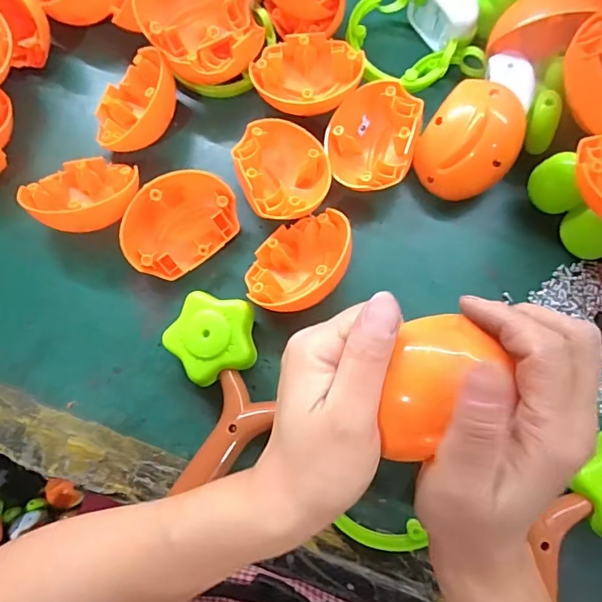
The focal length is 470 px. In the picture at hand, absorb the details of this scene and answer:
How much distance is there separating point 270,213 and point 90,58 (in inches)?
10.72

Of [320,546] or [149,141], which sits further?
[149,141]

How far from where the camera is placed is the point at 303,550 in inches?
13.27

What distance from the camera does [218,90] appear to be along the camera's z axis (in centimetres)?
43.0

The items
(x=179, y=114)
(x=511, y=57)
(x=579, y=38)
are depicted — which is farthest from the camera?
(x=179, y=114)

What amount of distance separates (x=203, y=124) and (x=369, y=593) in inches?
16.13

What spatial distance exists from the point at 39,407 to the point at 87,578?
19.2cm

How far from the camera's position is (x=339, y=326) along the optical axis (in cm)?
20.6

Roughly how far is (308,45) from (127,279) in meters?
0.25

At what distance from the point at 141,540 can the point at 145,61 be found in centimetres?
37.6

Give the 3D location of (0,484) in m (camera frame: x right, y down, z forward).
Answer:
(-0.653, 0.400, 1.023)

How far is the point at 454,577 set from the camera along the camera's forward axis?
21.7 cm

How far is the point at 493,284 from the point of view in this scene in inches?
15.11

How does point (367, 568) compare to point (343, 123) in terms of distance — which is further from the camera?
point (343, 123)

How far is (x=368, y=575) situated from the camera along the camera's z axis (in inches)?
13.10

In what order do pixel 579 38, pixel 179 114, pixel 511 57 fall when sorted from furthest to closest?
1. pixel 179 114
2. pixel 511 57
3. pixel 579 38

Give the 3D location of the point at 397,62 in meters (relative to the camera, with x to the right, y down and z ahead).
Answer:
(0.089, -0.219, 0.439)

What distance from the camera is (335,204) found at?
0.40 m

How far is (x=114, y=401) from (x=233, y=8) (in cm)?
33.2

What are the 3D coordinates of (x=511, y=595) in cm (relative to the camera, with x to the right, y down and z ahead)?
(9.4, 13.2, 21.0)

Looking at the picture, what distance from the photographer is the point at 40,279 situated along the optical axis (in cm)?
40.5

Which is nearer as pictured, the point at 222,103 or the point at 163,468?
the point at 163,468

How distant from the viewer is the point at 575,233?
0.36 m
